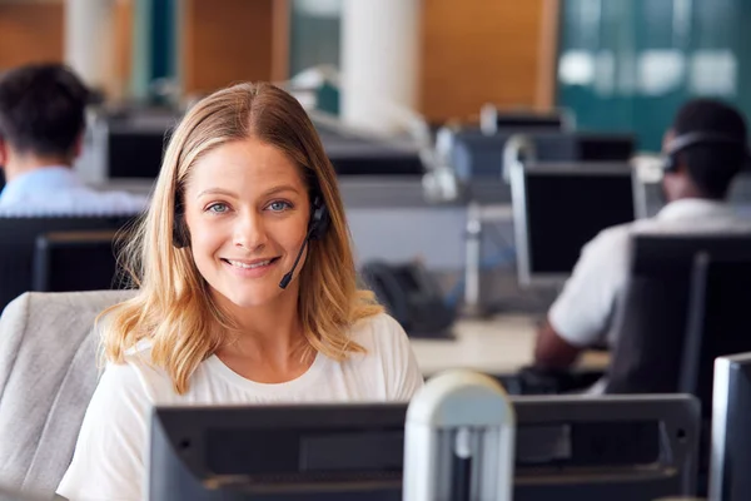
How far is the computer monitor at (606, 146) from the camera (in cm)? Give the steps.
Endpoints: (577, 146), (635, 146)
Physical size ≈ 25.1 cm
Apparent size = 635 - 577 = 58 px
Focal length ≈ 1860 px
Depth = focal length · physical size / apparent size = 1860 · 25.1 / 58 = 804.9 cm
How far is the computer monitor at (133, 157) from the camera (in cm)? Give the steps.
Endpoints: (108, 149), (164, 149)
Physical size ≈ 19.2 cm
Apparent size = 164 - 108 = 56 px
Depth = focal length · physical size / apparent size = 1860 · 19.2 / 56 = 637.7 cm
